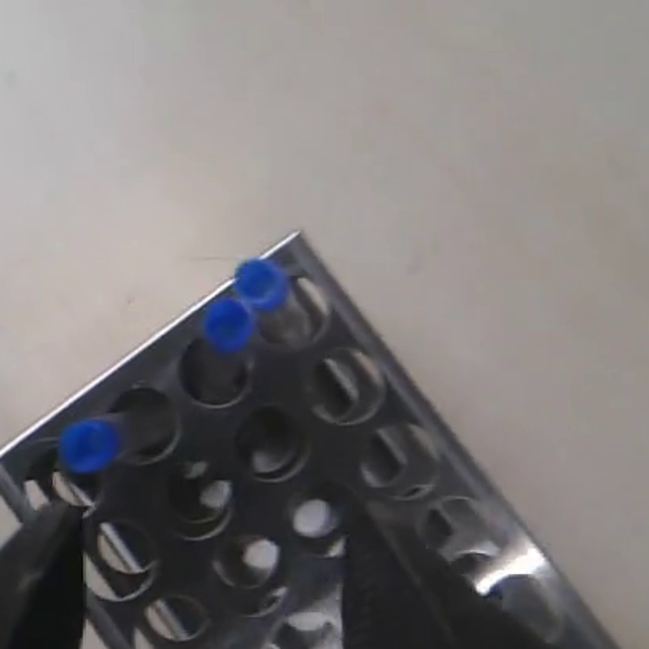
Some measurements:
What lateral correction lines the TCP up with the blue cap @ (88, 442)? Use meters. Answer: left: 0.030 m
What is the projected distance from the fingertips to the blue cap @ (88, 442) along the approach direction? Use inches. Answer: 2.6 in
